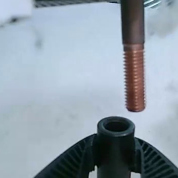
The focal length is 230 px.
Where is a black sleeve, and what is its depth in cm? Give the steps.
Pixel: (115, 153)
Edges: (94, 153), (134, 153)
Apparent span = 134 - 94 = 40 px
True span ≈ 2.2 cm
Distance from the camera = focal length * true span / apparent span = 230 * 2.2 / 40 = 12.7 cm
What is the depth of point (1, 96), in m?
0.264
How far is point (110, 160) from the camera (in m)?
0.120
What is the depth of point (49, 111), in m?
0.236
